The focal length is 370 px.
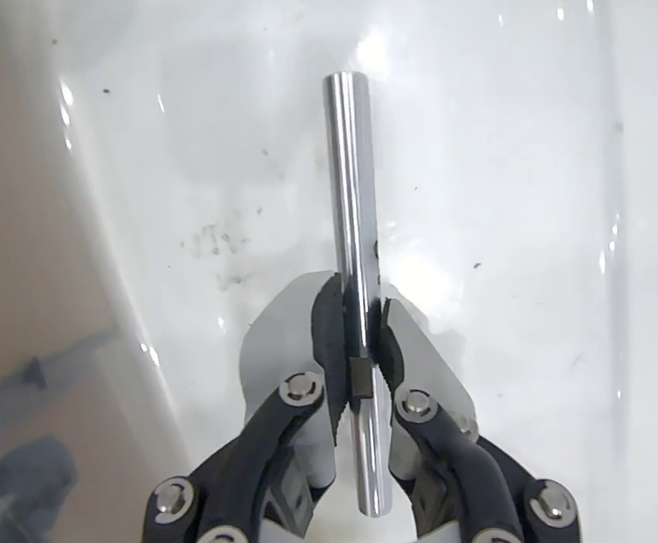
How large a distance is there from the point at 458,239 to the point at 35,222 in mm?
133

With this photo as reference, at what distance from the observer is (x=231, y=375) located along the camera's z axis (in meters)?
0.14

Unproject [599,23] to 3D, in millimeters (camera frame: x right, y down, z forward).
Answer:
(84, -78, 111)

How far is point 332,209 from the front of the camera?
0.383 ft

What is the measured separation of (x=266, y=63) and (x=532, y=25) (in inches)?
3.28

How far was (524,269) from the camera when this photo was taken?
12.5 cm

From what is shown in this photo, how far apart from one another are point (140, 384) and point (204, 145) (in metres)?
0.09

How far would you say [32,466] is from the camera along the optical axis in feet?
0.31

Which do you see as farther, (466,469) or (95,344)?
(95,344)

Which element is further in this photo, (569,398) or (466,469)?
(569,398)

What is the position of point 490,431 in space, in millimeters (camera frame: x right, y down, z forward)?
(63, 62, 134)

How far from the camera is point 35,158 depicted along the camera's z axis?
0.394 ft

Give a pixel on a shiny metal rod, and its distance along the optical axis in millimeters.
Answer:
(349,205), 113 millimeters

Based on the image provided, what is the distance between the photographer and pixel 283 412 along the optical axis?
0.267 ft

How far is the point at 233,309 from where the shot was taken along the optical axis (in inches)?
5.35

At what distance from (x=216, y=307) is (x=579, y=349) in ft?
0.44

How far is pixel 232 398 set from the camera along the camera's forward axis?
0.463ft
